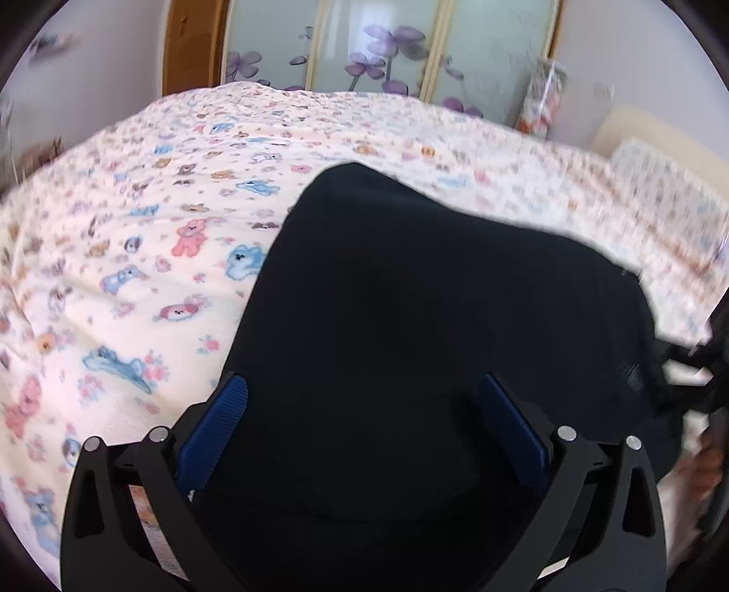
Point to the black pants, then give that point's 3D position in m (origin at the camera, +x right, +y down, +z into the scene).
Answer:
(410, 296), at (0.024, -0.001, 0.143)

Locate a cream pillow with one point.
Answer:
(638,132)

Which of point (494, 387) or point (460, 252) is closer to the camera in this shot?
point (494, 387)

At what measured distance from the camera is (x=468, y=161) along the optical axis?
0.41 metres

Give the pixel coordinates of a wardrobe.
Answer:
(378, 50)

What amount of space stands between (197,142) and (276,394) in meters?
0.44

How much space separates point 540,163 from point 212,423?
96.9 centimetres

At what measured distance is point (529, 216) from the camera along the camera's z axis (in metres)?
0.32

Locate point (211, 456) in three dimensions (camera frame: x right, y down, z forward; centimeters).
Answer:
(-4.9, 5.1, 7.0)

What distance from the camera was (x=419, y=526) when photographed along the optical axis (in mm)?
85

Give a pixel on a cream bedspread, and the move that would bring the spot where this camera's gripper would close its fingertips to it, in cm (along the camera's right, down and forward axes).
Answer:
[160, 228], offset (-17.4, -9.4, 5.7)

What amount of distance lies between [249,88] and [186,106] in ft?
1.16

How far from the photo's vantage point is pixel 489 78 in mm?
1418

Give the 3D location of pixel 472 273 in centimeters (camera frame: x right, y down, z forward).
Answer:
(6.2, -1.4, 15.1)

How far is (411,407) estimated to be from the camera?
116mm

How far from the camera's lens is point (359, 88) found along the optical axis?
1583 millimetres

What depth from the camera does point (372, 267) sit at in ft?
0.49

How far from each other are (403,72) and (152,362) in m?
2.15

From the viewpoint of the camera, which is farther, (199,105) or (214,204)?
(199,105)

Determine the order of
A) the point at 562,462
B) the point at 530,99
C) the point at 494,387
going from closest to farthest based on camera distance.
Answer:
1. the point at 562,462
2. the point at 494,387
3. the point at 530,99

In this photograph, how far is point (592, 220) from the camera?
391mm
